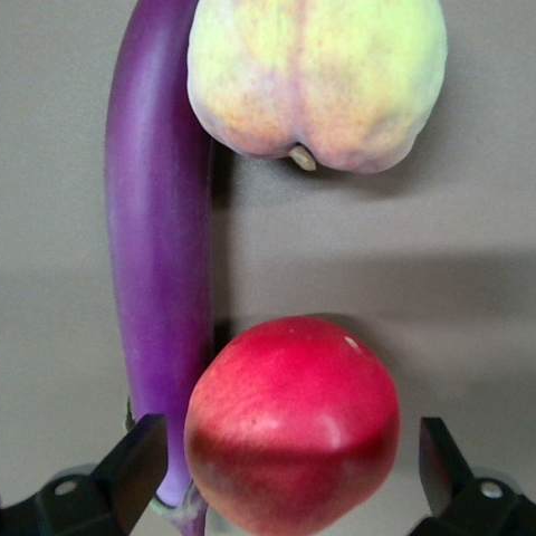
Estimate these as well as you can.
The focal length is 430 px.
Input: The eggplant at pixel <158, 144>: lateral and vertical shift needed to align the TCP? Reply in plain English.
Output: To line the gripper up with the eggplant at pixel <158, 144>, it should move 0.05m to the left and 0.10m up.
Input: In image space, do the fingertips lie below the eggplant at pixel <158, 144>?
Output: Yes.
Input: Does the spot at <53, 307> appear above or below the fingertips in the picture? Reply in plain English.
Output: The spot at <53, 307> appears above the fingertips in the picture.
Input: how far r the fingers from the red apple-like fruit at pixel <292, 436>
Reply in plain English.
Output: The red apple-like fruit at pixel <292, 436> is located 0.03m from the end effector's fingertips.
